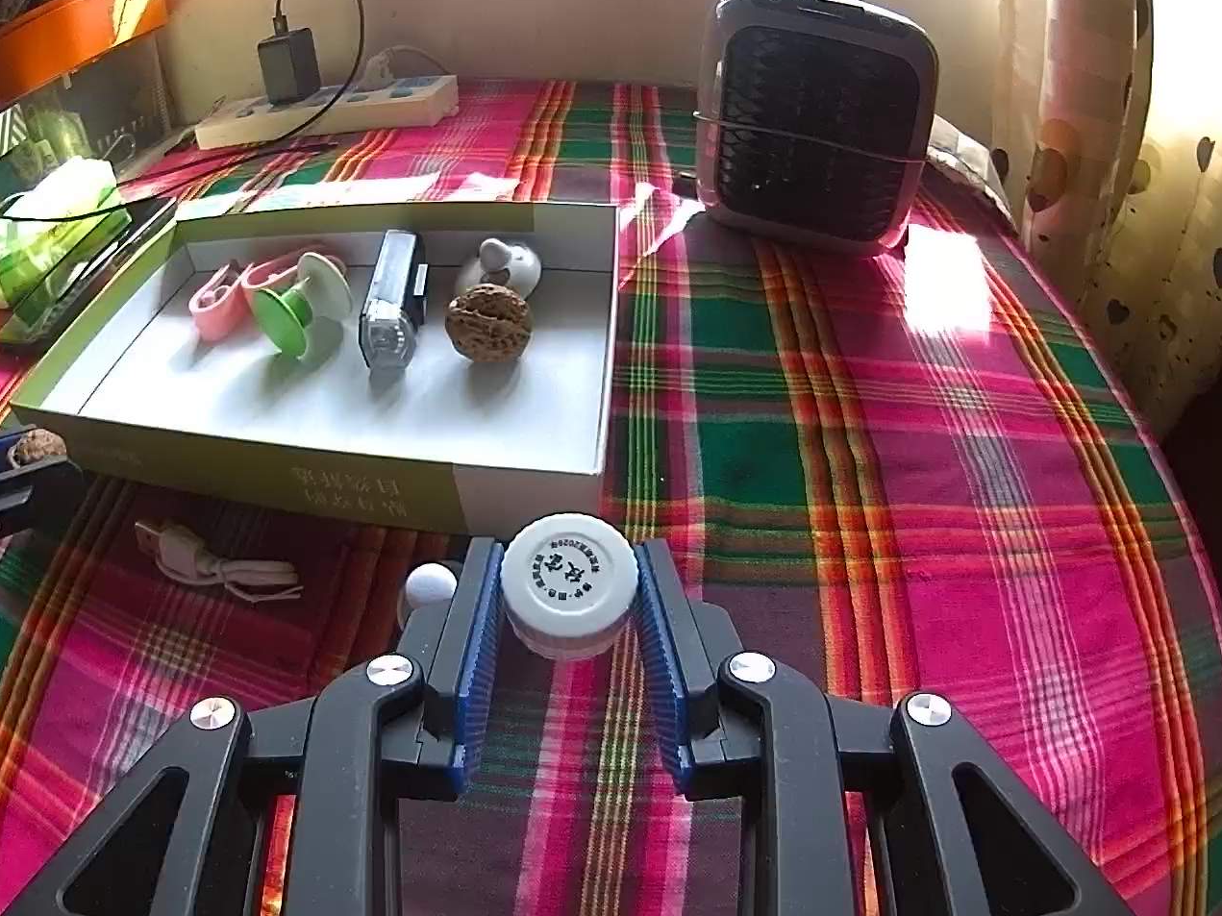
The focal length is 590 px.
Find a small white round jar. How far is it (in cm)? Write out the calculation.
Location: (569, 587)
Edges: (565, 513), (576, 659)
Size in the image = √((576 - 565)² + (659 - 513)²) = 146 px
Real size ≈ 2.9 cm
Distance = focal length · real size / size in the image = 590 · 2.9 / 146 = 11.7 cm
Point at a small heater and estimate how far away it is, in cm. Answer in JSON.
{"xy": [817, 119], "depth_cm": 23.3}
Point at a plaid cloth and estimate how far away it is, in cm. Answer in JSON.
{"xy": [904, 484], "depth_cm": 18.3}
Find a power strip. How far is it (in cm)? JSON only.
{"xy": [336, 110], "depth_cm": 42.3}
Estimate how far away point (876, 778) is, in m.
0.06
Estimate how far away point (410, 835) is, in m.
0.11
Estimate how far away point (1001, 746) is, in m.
0.12
